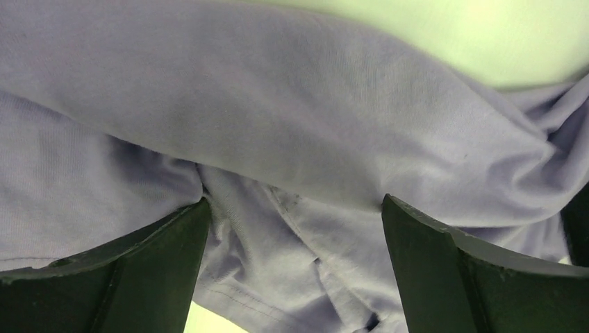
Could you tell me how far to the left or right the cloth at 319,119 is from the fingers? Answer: Right 1.2cm.
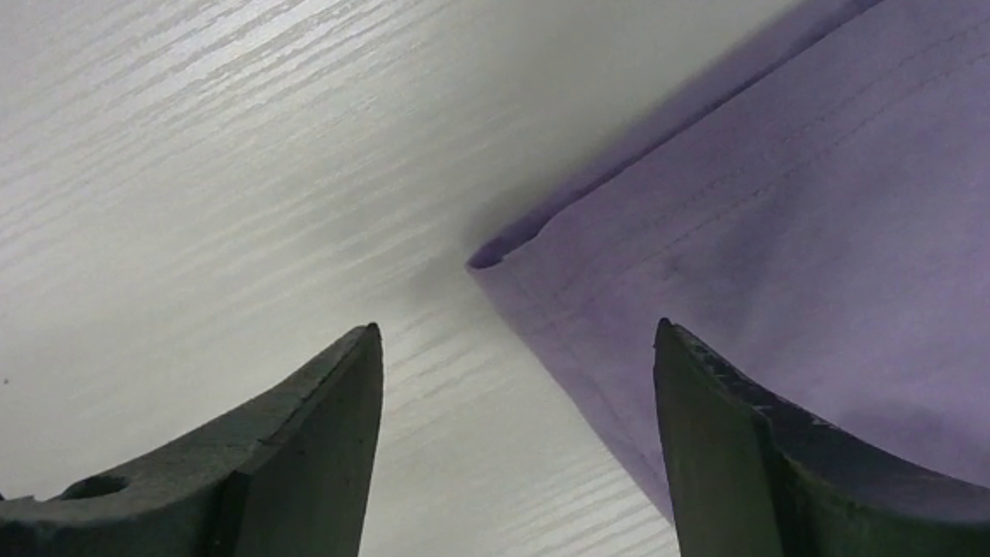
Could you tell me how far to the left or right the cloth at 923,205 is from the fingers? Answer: Right 9.0cm.
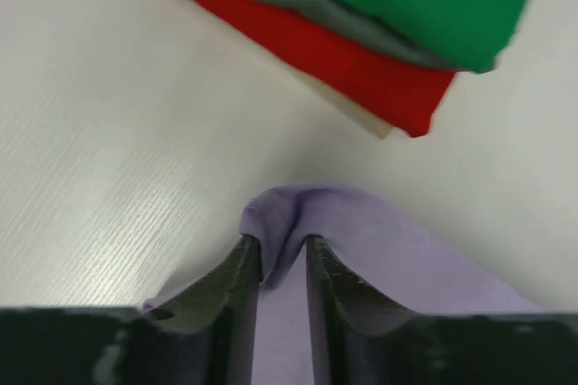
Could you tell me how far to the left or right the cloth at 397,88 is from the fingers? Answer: Right 7.4cm.
